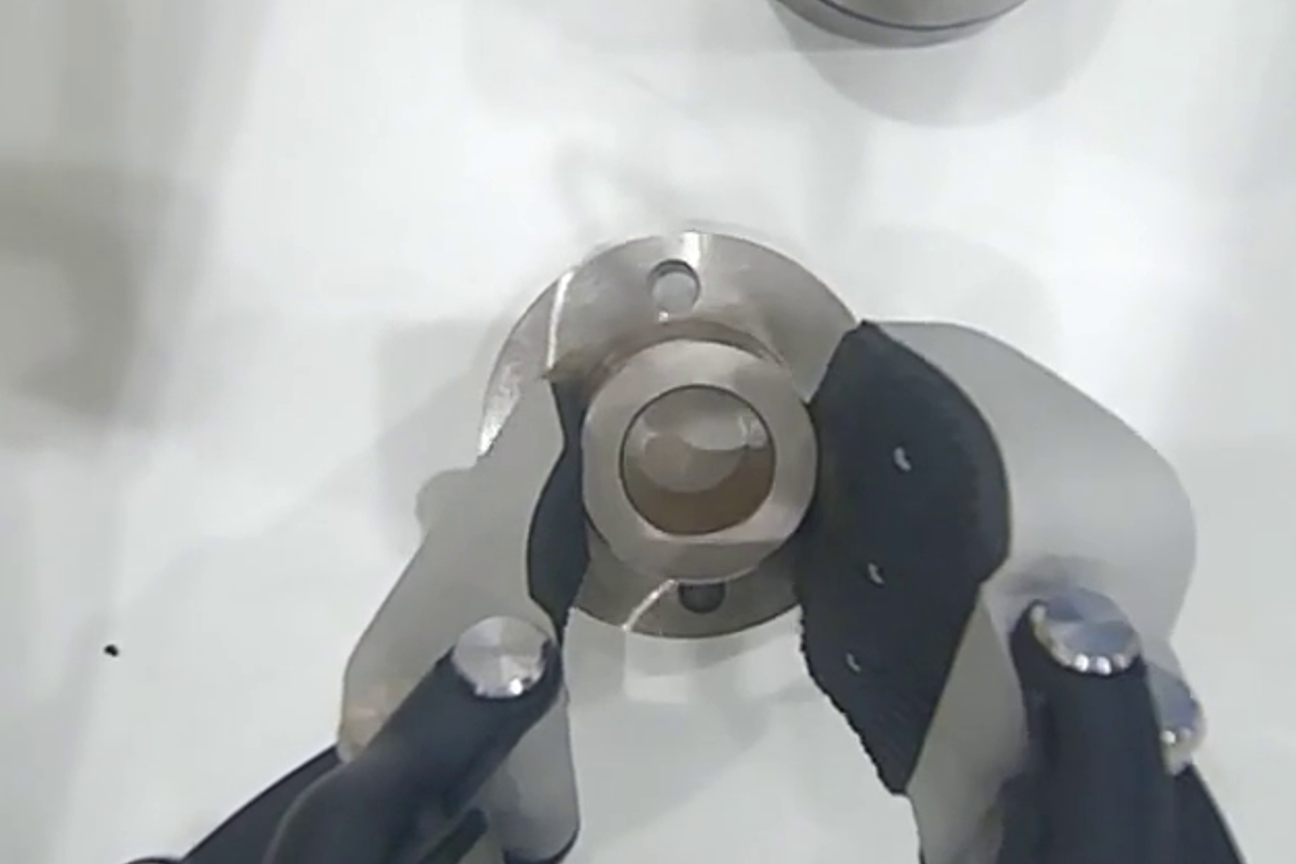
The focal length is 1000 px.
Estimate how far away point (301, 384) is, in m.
0.139
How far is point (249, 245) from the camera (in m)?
0.136
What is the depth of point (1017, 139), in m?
0.140
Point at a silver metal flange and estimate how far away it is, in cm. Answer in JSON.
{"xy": [693, 344], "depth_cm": 12.1}
